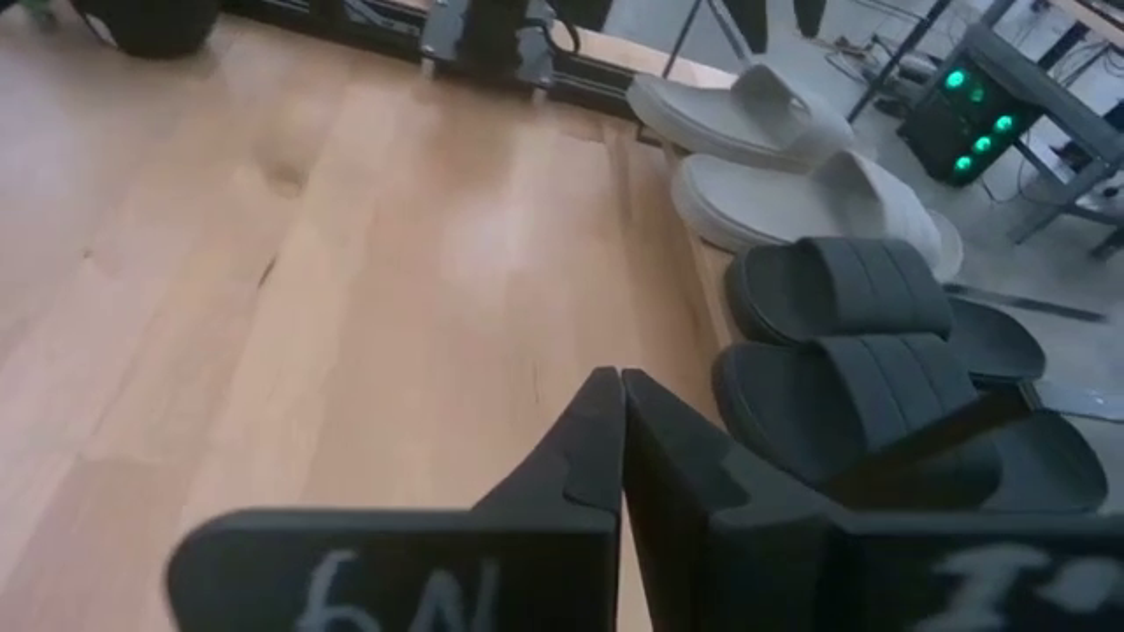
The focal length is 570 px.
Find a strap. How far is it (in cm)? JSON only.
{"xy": [887, 295], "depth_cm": 33.9}
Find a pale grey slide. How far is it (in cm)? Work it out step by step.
Pixel: (763, 123)
Edge pixels: (627, 93), (852, 130)
Size in the image = sqrt((852 - 627)^2 + (130 - 93)^2) = 228 px
Physical size: about 19.3 cm
Distance = focal length * physical size / size in the image = 570 * 19.3 / 228 = 48.2 cm
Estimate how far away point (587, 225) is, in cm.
45.2
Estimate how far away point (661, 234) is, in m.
0.474
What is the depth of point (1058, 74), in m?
3.205
